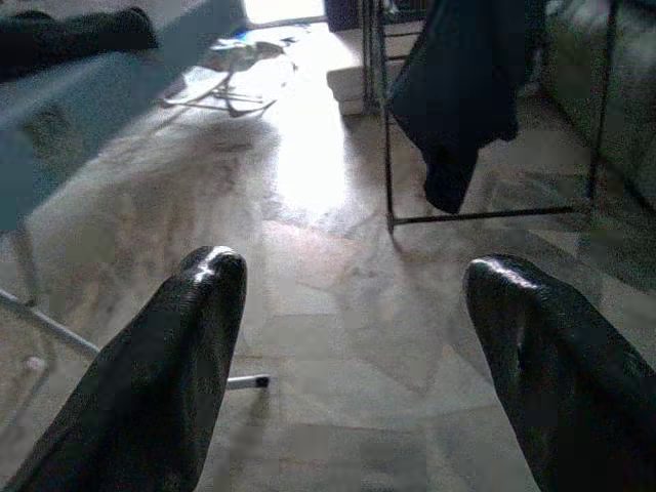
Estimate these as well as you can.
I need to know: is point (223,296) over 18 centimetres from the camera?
No
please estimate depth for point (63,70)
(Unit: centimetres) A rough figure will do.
27 centimetres
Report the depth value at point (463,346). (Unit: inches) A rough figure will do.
35 inches
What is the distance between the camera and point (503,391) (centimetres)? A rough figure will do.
8 centimetres
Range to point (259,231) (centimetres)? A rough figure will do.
124 centimetres
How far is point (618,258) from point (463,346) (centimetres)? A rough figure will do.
46 centimetres
